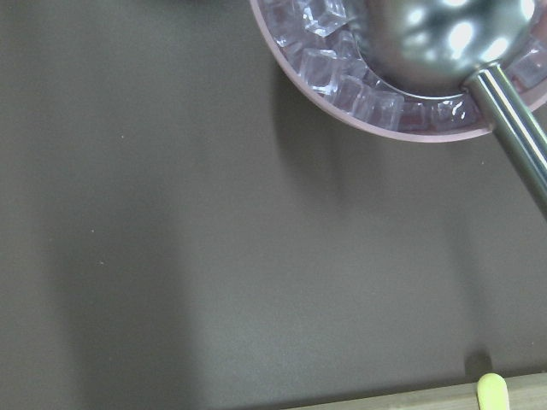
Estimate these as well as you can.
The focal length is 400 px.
> What's the depth of the spot at pixel x=230, y=21 in this frame?
0.299 metres
> What distance separates the spot at pixel x=386, y=329 from the camera?
0.310 metres
> Along the viewing direction, how far away is the spot at pixel x=366, y=373?
0.310 metres
> Is the spot at pixel x=242, y=89 at less than 0.1 metres from the camera? Yes or no?
no
> Is the spot at pixel x=196, y=190 less than 0.7 metres from the camera? Yes or no?
yes
